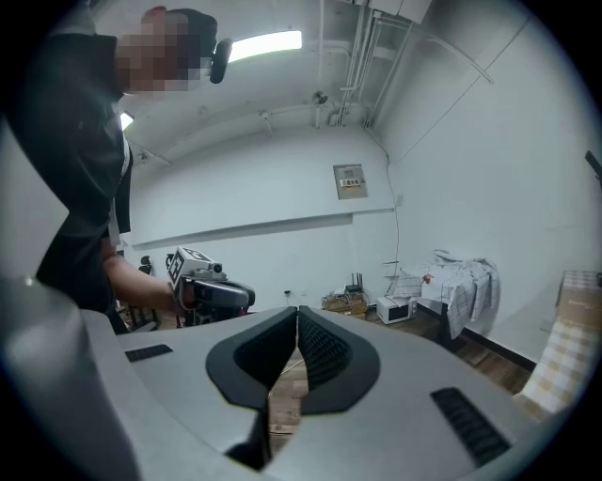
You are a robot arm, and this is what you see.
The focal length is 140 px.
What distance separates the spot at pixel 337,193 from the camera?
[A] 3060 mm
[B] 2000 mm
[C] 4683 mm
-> [B] 2000 mm
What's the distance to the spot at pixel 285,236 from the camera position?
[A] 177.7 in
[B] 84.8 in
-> [B] 84.8 in
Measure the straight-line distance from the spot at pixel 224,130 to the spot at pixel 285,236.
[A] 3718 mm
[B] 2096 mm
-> [B] 2096 mm
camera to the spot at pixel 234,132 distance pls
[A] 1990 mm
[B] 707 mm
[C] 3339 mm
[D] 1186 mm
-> [A] 1990 mm
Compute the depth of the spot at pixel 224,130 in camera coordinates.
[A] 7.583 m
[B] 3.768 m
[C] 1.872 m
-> [C] 1.872 m
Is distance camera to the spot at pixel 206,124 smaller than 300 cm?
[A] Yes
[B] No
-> [A] Yes
